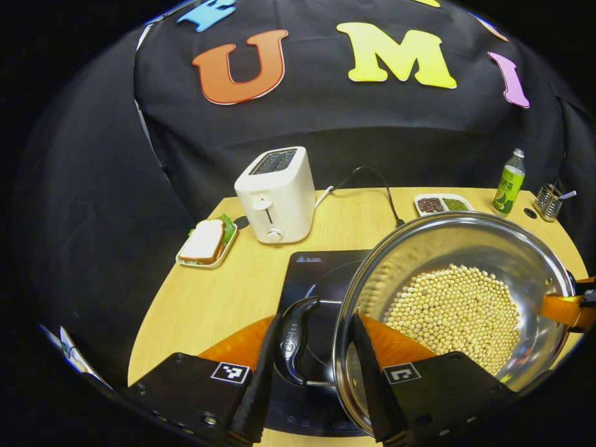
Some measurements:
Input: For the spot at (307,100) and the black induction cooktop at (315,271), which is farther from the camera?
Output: spot at (307,100)
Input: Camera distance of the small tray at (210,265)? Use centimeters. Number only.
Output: 38.1
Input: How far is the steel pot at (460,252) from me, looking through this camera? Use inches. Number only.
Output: 6.9
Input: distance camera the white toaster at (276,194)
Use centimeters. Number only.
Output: 34.0
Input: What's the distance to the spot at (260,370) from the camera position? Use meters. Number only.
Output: 0.071
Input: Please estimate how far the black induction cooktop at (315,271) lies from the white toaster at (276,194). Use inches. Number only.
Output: 6.1
